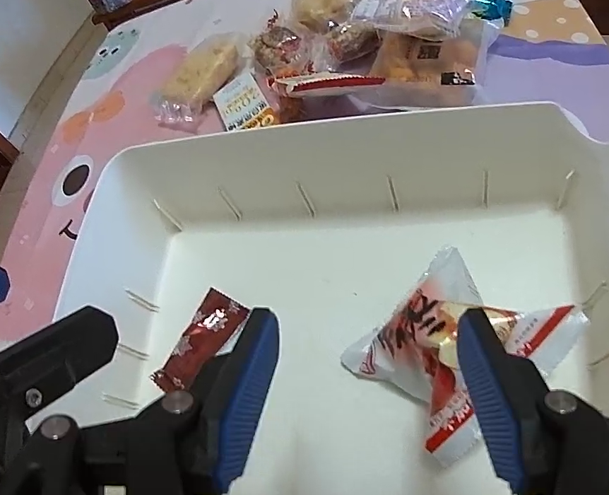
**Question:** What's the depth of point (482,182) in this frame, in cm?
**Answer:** 24.8 centimetres

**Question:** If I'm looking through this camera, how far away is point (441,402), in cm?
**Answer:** 18.2 centimetres

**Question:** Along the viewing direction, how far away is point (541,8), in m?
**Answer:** 0.340 metres

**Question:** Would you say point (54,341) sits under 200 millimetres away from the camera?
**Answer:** Yes

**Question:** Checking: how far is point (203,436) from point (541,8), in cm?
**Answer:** 46.0 centimetres

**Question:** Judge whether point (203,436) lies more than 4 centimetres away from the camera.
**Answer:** Yes

